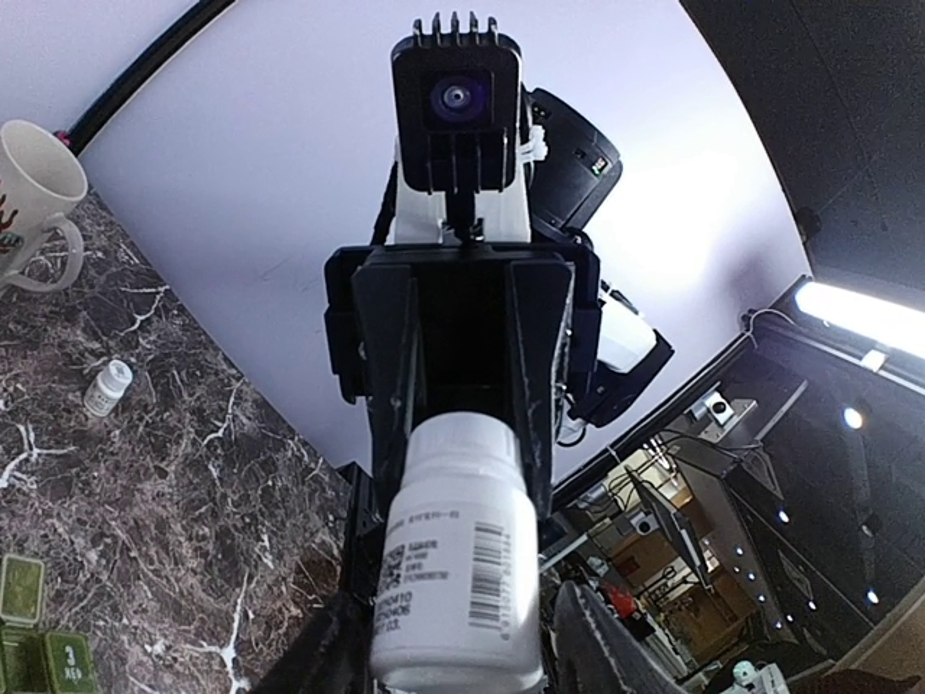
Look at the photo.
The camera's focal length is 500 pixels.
> Between saying the lid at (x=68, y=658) is on the photo's right and saying it is on the photo's left, which is accurate, the first or the second?
The second.
> In a mirror-image copy of this picture, where would the lid be relative to the white pill bottle at (x=457, y=603): right or left?
Right.
> Which of the cream mug or the lid leaves more empty space between itself and the bottom of the image?
The cream mug.
> If a person looks straight into the lens, is the white pill bottle at (x=457, y=603) on their right side relative to the cream mug?
No.
> Should a stitched panorama frame go on the left or right edge to reveal more space on the side of the gripper opposite the cream mug?
Right.
> A scan reads the image's pixels row by row starting from the bottom. Which does it reach first, the white pill bottle at (x=457, y=603) or the cream mug?
The white pill bottle.
